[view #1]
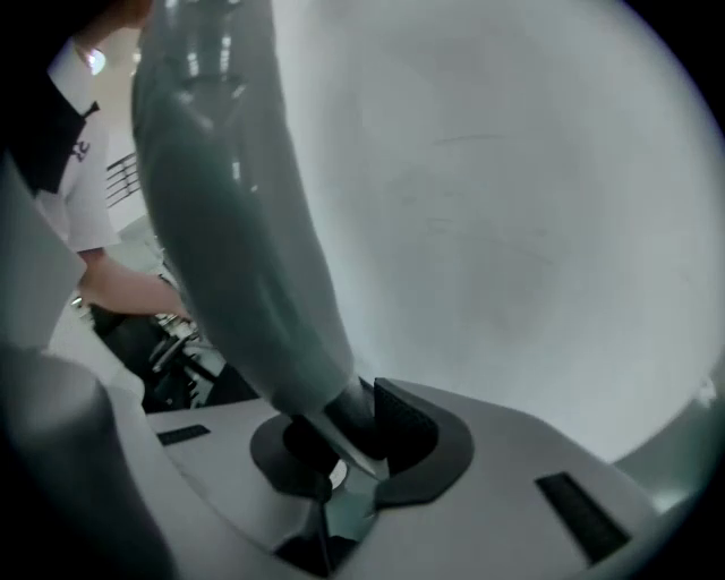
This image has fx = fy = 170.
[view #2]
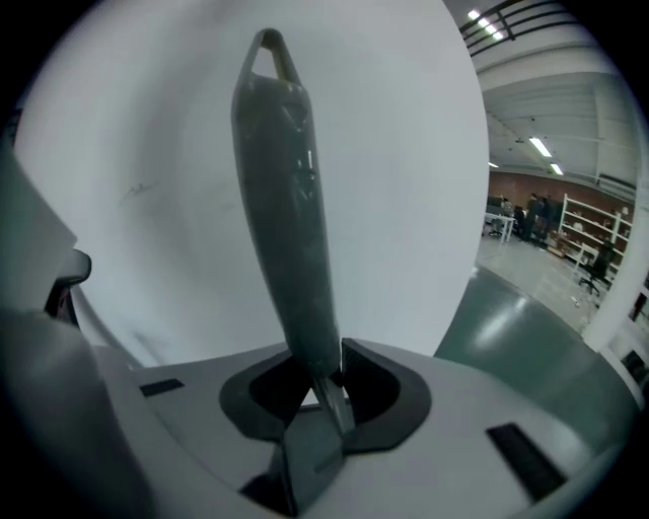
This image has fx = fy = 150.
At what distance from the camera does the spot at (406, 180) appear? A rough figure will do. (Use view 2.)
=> around 0.26 m
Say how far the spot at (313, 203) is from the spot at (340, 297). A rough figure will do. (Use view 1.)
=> around 0.35 m
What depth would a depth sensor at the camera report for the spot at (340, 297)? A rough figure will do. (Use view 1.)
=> around 0.65 m
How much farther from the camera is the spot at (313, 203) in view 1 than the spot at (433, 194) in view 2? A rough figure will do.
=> 0.20 m
